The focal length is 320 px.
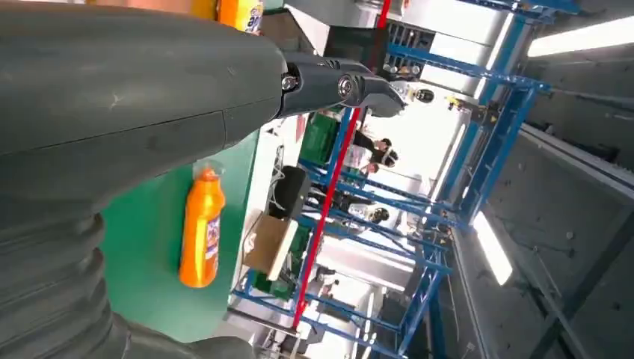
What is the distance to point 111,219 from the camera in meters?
0.494
